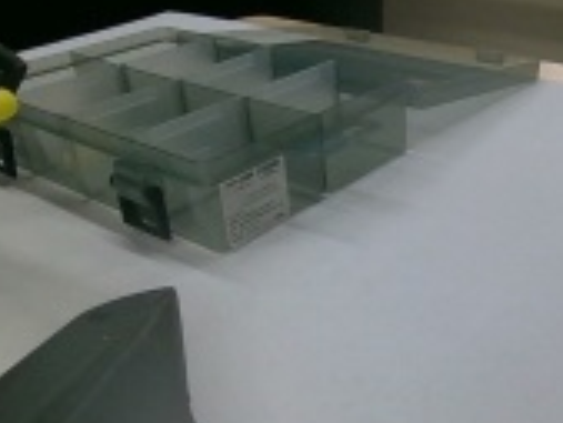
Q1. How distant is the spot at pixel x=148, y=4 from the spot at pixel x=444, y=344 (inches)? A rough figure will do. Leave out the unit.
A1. 39

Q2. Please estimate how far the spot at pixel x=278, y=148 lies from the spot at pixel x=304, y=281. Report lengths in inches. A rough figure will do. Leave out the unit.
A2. 2

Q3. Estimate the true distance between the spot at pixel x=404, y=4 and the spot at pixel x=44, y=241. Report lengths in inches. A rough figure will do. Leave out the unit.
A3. 63

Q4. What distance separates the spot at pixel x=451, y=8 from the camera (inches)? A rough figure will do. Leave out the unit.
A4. 67

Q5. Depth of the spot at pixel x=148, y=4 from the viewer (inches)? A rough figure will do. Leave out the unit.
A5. 45

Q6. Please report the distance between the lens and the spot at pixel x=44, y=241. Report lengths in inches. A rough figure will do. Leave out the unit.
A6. 13

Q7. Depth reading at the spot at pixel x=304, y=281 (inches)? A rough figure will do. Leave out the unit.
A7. 11

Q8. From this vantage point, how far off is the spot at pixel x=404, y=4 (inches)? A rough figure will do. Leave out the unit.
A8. 70

